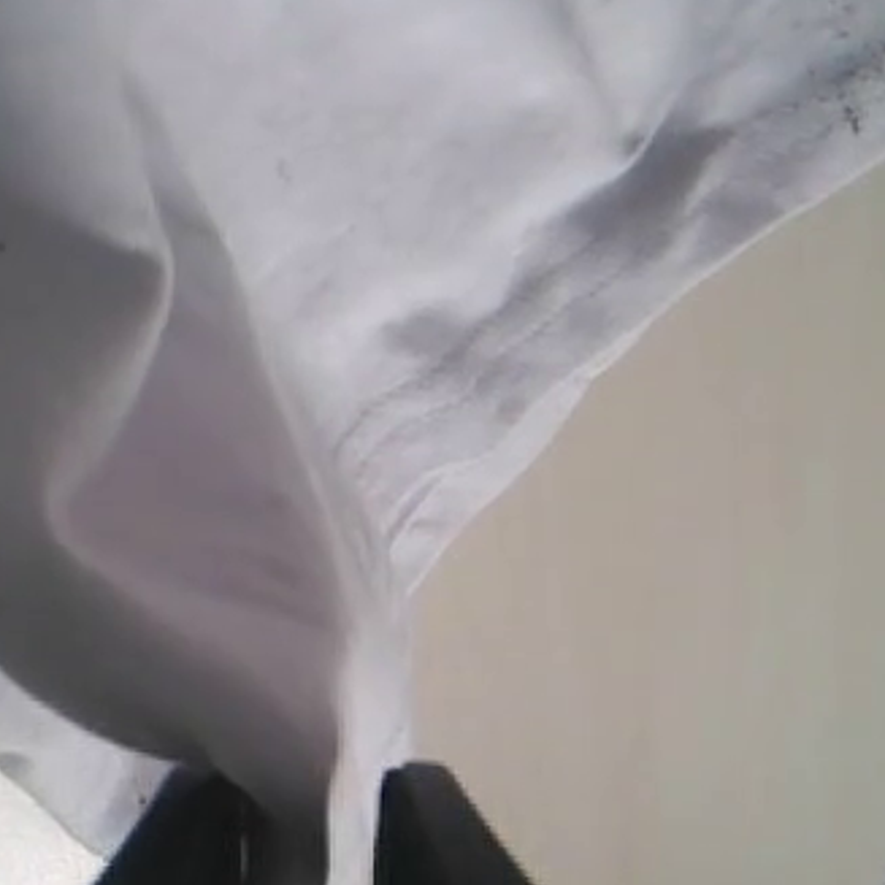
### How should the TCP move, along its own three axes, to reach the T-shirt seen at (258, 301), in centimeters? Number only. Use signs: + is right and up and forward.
[-0.7, +3.1, +9.4]

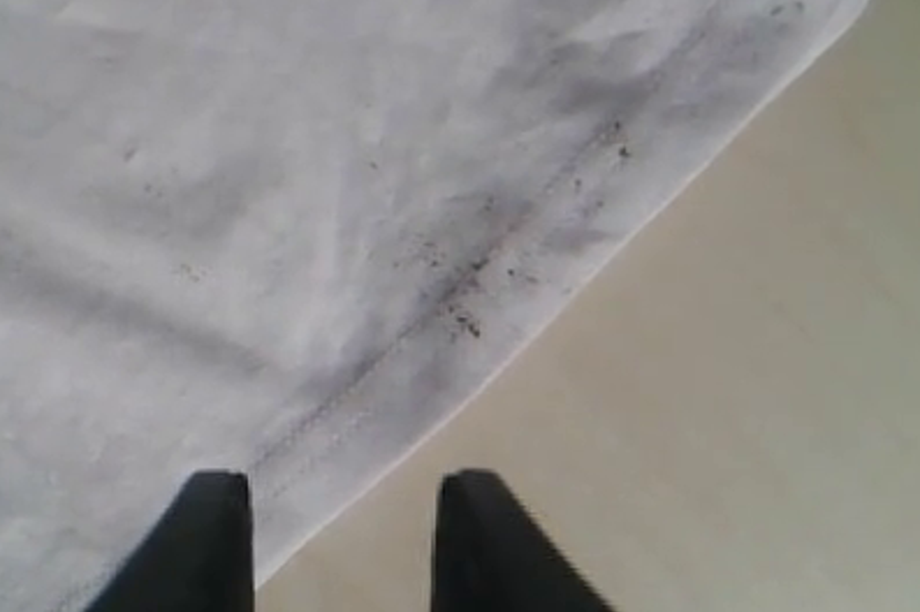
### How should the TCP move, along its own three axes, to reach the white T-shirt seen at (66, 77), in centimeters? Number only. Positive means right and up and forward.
[-5.5, +2.3, +12.7]

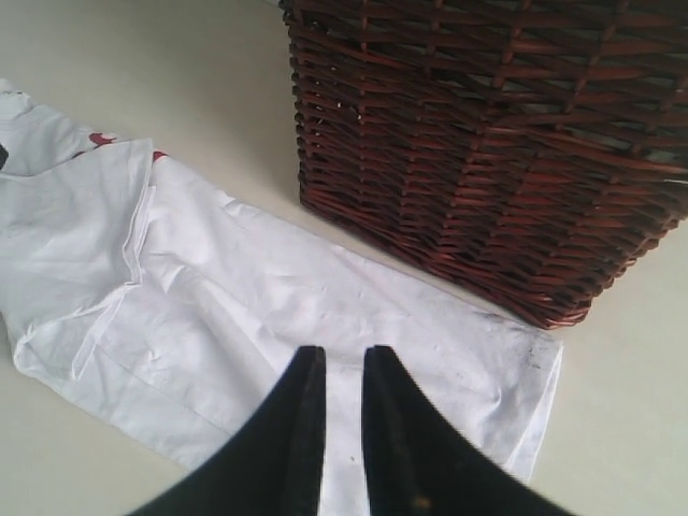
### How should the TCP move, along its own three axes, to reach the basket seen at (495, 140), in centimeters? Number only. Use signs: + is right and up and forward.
[+9.3, +1.6, +21.8]

